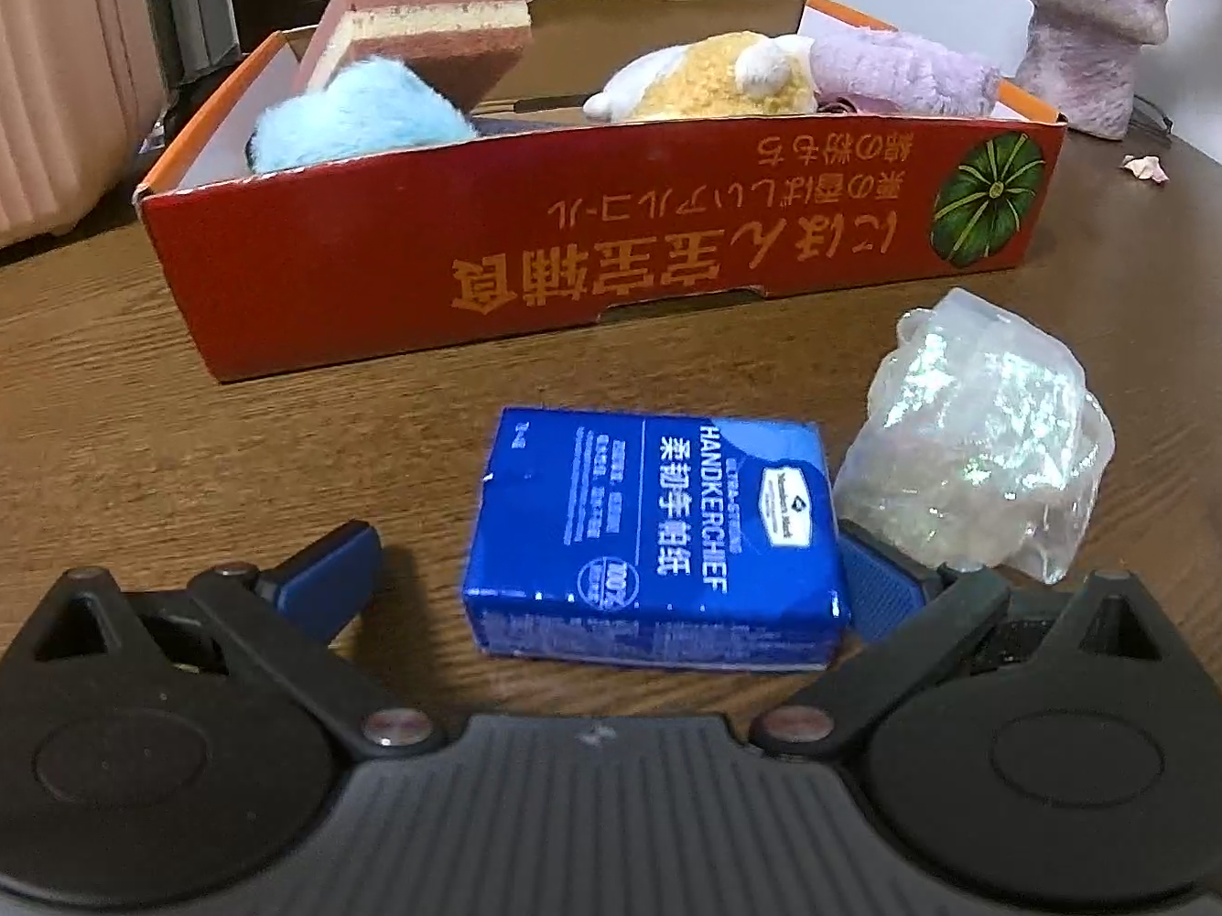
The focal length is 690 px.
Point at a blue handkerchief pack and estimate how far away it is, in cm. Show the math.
Pixel: (655, 536)
Edges: (473, 531), (837, 550)
Size in the image = √((837 − 473)² + (550 − 531)²) = 364 px
Actual size ≈ 7.0 cm
Depth = focal length × actual size ÷ size in the image = 690 × 7.0 ÷ 364 = 13.3 cm
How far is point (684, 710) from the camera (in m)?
0.13
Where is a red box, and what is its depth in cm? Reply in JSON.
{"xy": [605, 243], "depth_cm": 20.3}
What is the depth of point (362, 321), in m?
0.20
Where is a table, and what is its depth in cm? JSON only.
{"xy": [102, 408], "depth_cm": 19.5}
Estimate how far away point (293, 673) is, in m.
0.07
